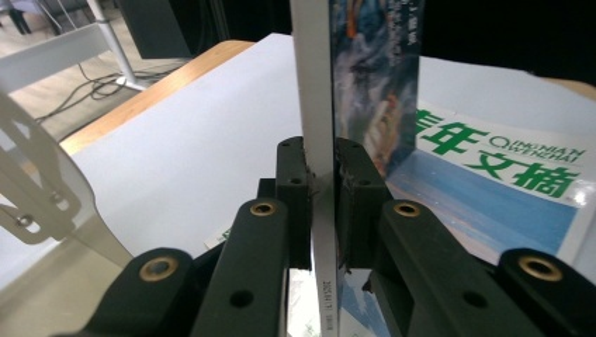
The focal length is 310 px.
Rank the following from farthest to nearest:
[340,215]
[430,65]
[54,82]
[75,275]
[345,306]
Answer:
[54,82]
[430,65]
[75,275]
[345,306]
[340,215]

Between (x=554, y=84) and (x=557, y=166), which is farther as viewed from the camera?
(x=554, y=84)

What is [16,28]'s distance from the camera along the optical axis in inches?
118.10

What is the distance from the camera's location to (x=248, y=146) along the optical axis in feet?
1.065

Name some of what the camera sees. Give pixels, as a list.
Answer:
- magazine [373,69]

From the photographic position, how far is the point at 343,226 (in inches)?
3.53

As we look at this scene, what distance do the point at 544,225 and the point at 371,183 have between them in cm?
19.7

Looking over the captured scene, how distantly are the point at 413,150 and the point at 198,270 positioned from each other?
0.241 meters

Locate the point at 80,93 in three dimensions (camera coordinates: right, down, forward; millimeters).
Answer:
(-1393, -482, 1944)

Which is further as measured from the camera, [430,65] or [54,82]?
[54,82]

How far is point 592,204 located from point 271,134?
0.273 metres

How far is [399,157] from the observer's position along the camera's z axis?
0.249 meters

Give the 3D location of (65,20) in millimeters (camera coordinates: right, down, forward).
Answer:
(-1943, -1240, 2531)

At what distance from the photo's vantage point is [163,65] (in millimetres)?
2093

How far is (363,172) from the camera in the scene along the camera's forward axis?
89 millimetres

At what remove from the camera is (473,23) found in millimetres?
1016

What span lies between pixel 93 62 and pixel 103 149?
249.4 cm

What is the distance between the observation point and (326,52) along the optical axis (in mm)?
75
